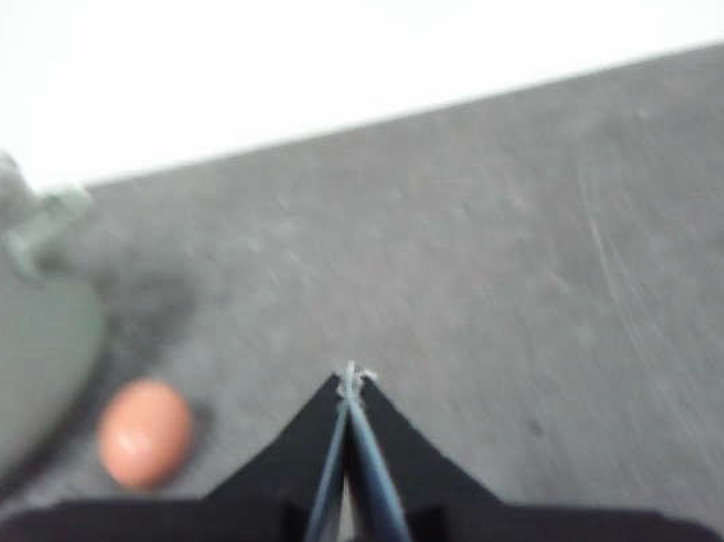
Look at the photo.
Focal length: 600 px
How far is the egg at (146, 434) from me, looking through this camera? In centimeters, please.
30.6 cm

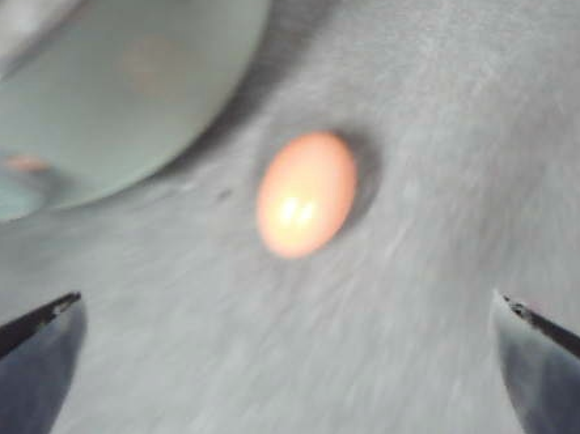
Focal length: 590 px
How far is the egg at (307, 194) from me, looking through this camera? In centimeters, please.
26.2 cm

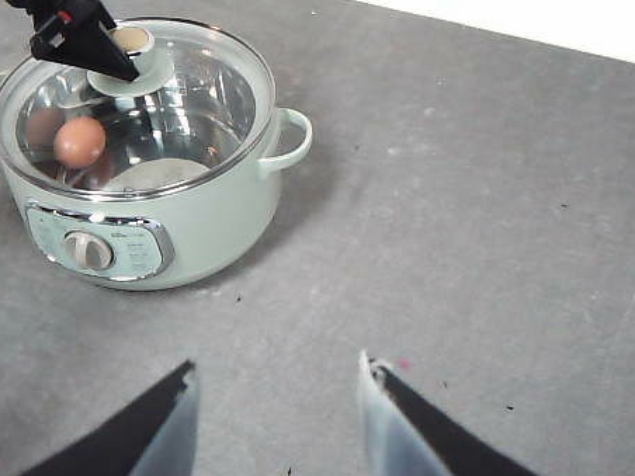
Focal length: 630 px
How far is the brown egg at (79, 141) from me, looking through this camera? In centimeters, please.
57.8 cm

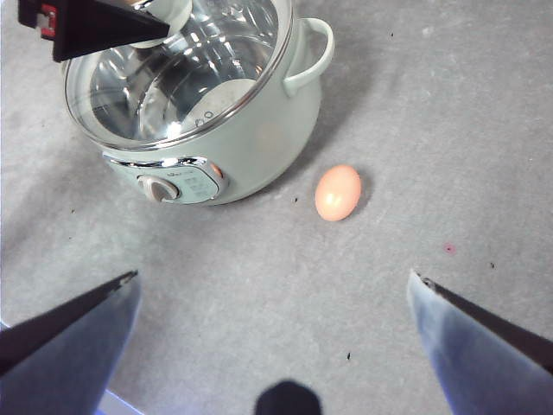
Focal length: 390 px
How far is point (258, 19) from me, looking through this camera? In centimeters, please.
39.1 cm

